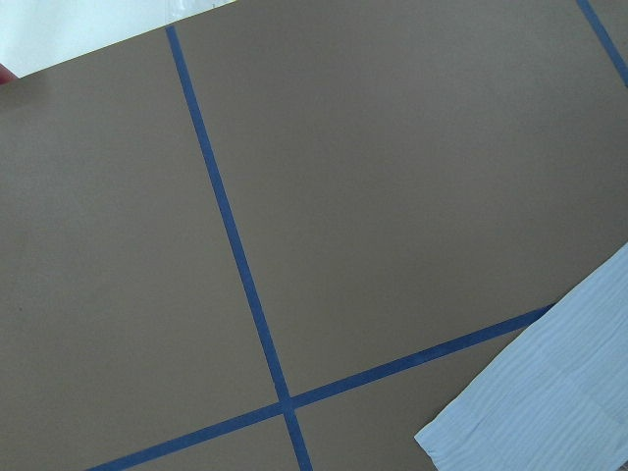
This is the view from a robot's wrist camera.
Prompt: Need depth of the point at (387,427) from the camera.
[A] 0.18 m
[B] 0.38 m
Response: B

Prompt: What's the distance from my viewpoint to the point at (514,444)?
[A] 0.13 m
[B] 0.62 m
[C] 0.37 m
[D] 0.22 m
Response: C

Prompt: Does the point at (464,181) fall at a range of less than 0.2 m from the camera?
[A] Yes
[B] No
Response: B

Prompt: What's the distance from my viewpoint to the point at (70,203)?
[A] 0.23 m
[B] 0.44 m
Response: B

